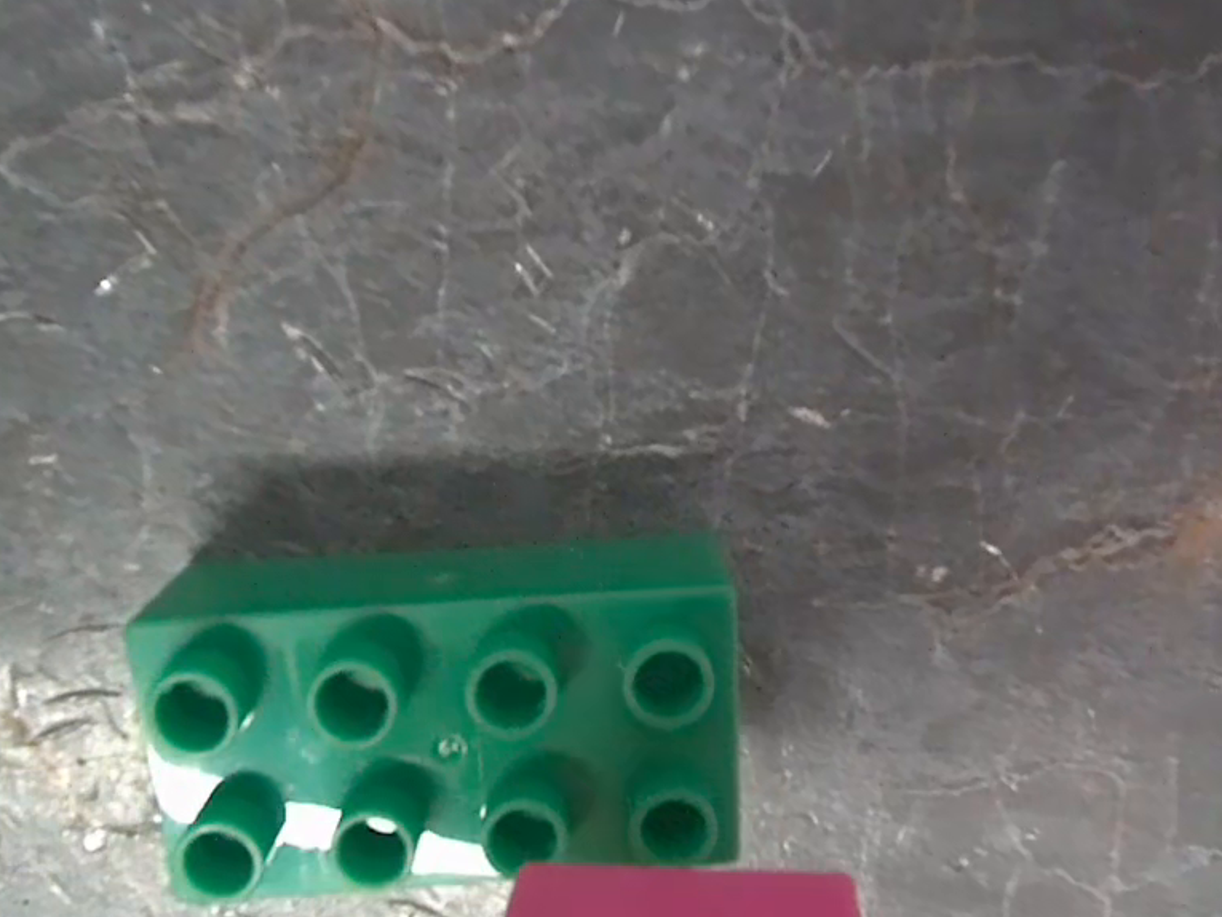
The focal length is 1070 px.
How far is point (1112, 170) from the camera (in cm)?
12.1
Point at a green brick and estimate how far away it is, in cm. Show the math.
Position in the image: (433, 713)
Edge pixels: (144, 735), (736, 703)
Size in pixels = √((736 − 144)² + (735 − 703)²) = 593 px
True size ≈ 6.2 cm
Distance = focal length × true size / size in pixels = 1070 × 6.2 / 593 = 11.2 cm
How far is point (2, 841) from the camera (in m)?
0.139
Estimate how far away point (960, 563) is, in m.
0.134
